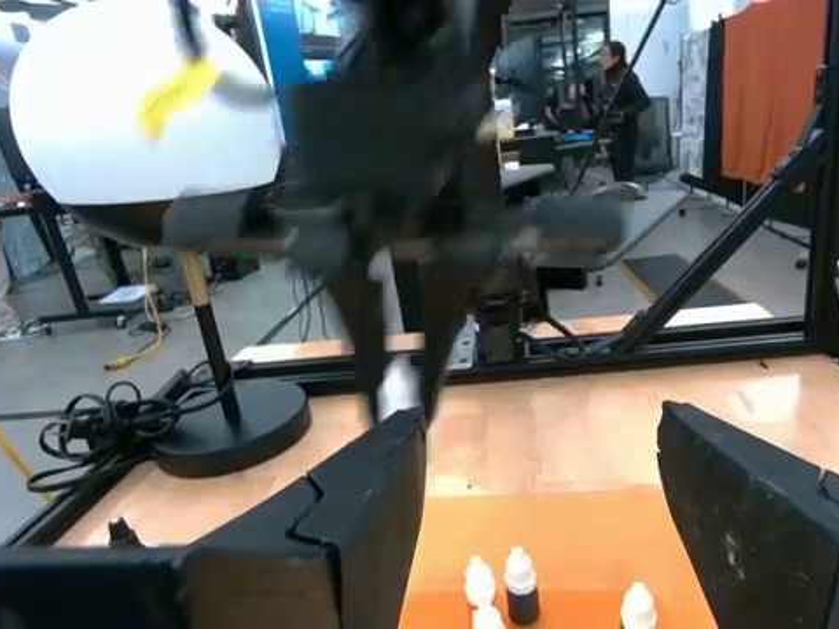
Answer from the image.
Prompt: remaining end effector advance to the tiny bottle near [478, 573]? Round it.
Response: Around 17 centimetres.

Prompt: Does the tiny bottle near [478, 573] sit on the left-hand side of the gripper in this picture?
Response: Yes.

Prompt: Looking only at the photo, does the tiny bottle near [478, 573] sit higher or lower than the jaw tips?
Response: Lower.

